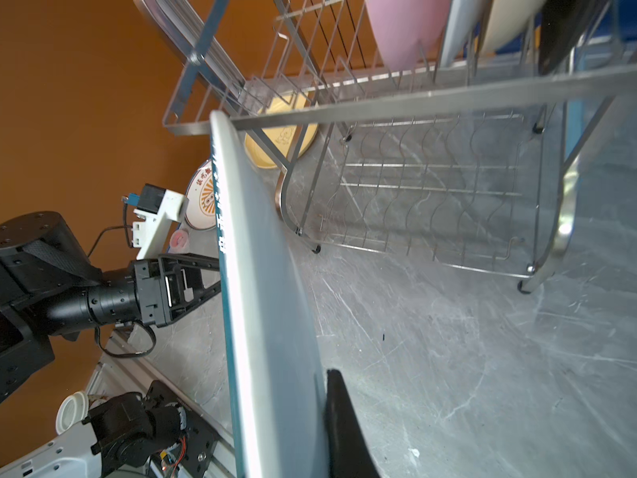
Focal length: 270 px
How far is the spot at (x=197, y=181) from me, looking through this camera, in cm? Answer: 69.1 cm
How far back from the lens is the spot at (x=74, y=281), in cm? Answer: 26.4 cm
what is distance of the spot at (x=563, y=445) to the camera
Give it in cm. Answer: 30.1 cm
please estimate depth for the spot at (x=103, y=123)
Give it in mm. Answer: 562 mm
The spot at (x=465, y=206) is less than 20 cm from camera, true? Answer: No
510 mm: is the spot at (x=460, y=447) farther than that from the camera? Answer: No
